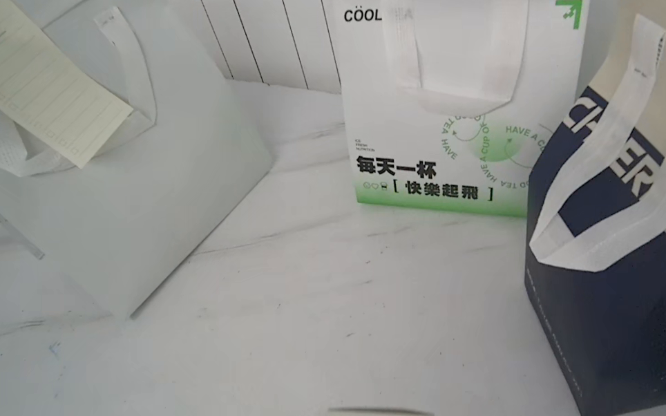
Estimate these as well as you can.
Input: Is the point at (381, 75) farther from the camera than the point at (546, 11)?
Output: yes
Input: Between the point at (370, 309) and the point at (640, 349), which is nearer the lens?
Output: the point at (640, 349)
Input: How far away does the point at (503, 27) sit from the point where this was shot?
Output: roughly 343 millimeters
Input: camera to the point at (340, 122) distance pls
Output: roughly 599 millimeters
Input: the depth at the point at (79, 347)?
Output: roughly 476 millimeters
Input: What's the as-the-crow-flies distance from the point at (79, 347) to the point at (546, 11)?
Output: roughly 502 millimeters
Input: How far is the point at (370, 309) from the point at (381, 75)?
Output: roughly 193 millimeters
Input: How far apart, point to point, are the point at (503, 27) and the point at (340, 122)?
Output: roughly 283 millimeters
